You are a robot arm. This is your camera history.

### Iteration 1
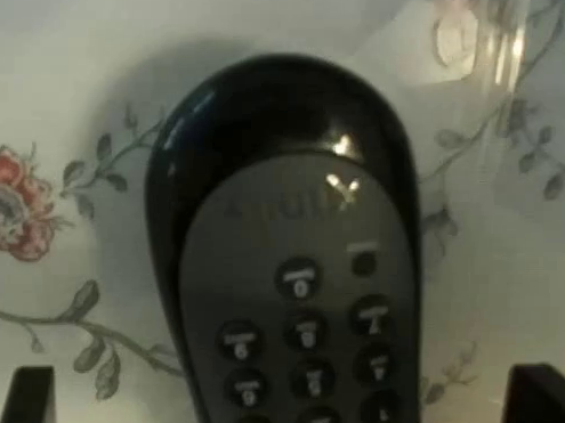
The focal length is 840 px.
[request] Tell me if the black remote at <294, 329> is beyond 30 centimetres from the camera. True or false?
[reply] False.
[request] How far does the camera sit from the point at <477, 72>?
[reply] Roughly 18.0 centimetres.

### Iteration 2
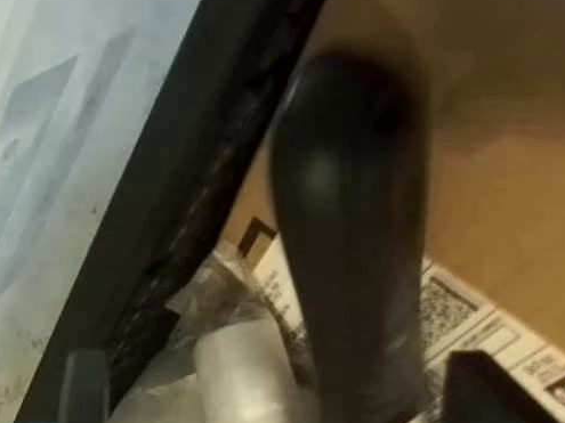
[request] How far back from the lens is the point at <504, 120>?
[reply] Roughly 26.0 centimetres.
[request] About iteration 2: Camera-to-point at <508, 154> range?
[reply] Roughly 25.8 centimetres.
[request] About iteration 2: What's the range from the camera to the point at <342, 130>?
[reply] Roughly 23.0 centimetres.
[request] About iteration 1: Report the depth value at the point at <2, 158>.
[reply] Roughly 16.6 centimetres.
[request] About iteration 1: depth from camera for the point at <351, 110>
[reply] Roughly 15.2 centimetres.
